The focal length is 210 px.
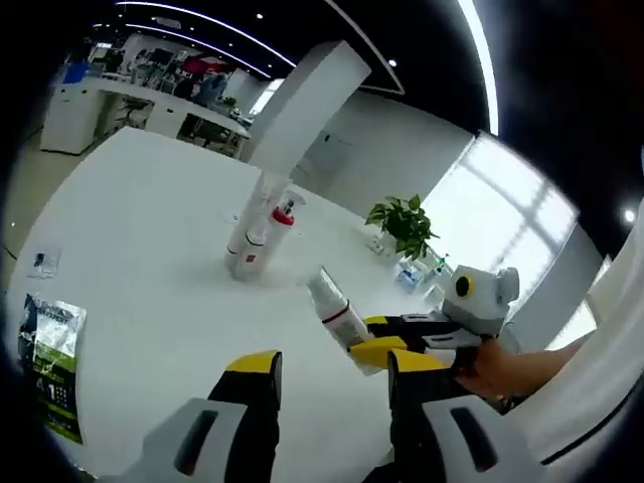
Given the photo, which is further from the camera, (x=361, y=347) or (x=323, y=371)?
(x=323, y=371)

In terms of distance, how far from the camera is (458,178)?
2.149 meters

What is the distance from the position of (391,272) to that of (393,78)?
2895 mm

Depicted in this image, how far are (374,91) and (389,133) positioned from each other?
112.8 centimetres

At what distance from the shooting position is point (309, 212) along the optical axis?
0.928 meters

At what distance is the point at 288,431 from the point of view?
18.4 cm

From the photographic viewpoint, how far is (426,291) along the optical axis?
1.188m

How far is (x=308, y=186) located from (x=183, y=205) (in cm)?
313.9

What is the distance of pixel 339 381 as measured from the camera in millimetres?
300

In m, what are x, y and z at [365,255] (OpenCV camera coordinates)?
(0.153, 0.000, 0.949)

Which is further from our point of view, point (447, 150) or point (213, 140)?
point (213, 140)

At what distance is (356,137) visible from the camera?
2.999 m

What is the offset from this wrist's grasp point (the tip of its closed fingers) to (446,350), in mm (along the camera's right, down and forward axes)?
(101, 32, 27)

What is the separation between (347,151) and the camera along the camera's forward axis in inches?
119.75

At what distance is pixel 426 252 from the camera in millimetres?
1077

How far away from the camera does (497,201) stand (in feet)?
6.061

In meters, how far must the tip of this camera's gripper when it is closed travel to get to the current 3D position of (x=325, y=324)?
0.046

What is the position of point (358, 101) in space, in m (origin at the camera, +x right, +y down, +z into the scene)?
(0.482, -2.742, 3.048)

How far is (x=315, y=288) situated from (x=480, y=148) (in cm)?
295.0

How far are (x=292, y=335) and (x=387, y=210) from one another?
0.958 meters

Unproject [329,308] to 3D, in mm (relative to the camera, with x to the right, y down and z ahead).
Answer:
(-2, 43, 169)

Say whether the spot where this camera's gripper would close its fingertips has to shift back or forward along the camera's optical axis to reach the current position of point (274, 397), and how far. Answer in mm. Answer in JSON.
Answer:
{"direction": "back", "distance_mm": 55}

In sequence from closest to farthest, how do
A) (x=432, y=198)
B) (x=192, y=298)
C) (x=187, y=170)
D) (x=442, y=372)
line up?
1. (x=442, y=372)
2. (x=192, y=298)
3. (x=187, y=170)
4. (x=432, y=198)

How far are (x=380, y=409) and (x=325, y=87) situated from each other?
2965 millimetres

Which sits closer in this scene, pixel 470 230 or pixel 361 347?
pixel 361 347

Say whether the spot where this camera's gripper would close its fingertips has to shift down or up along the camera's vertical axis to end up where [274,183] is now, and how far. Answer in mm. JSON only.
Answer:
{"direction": "up", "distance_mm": 161}

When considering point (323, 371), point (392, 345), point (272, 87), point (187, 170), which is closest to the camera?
point (392, 345)
